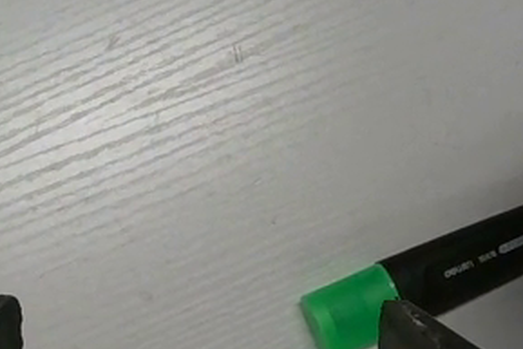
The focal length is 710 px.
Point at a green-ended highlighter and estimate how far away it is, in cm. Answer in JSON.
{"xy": [442, 273], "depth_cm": 26.4}
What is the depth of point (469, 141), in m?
0.285
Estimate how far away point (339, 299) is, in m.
0.258
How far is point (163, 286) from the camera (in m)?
0.265
